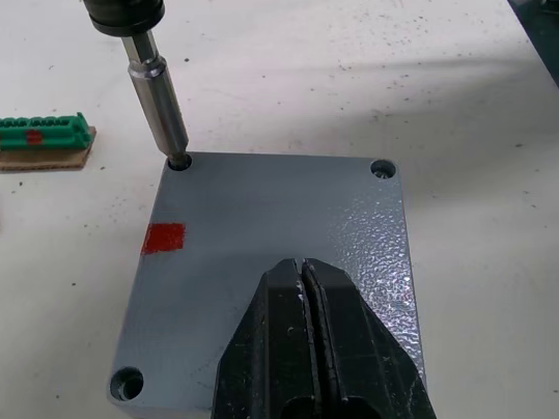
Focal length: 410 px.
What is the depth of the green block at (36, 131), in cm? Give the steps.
Actual size ≈ 1.4 cm
Opposite edges: (36, 117), (38, 147)
Apparent size = √((38 - 36)² + (147 - 117)²) = 30 px
Distance = focal length × actual size / apparent size = 410 × 1.4 / 30 = 19.1 cm
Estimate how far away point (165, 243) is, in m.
0.108
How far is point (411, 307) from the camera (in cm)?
9.8
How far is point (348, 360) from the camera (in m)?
0.063
